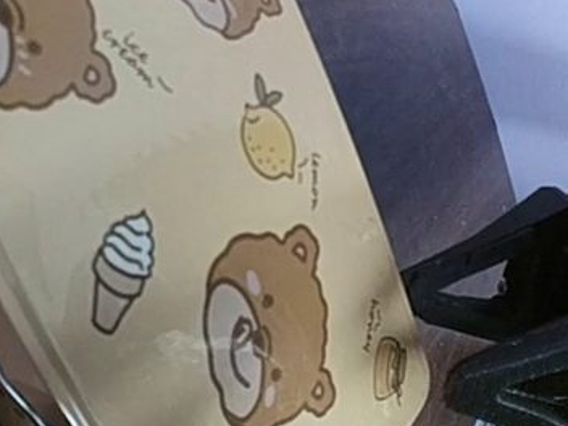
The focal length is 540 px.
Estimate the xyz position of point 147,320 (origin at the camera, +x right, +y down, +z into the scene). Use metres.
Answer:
(-0.026, 0.021, 0.099)

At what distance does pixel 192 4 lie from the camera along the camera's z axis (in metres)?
0.120

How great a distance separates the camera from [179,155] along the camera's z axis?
0.111 meters

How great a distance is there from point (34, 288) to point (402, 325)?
0.127m

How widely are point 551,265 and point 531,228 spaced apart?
2.3cm

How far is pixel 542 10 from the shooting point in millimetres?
569

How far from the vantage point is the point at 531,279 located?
197 mm

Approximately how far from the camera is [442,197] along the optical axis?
15.75 inches

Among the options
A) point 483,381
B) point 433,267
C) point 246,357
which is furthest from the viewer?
point 433,267

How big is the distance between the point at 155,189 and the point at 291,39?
0.229 ft

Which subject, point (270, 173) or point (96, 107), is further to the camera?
point (270, 173)

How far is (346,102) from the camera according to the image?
11.84 inches

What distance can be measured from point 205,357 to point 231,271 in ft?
0.066

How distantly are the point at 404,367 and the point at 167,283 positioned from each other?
101 millimetres

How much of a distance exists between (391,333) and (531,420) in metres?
0.054

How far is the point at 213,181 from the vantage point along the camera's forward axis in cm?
11.8

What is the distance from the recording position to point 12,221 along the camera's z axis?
80 millimetres

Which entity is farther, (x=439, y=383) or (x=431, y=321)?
(x=439, y=383)

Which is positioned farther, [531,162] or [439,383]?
[531,162]

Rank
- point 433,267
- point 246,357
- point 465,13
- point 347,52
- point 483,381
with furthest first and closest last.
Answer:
point 465,13 → point 347,52 → point 433,267 → point 483,381 → point 246,357

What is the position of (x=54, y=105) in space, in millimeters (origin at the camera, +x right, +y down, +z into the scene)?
(-40, -19, 88)

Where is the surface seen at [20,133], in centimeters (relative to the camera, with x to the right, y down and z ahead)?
(-4.4, -1.3, 8.2)

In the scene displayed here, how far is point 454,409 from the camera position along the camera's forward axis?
0.145 meters
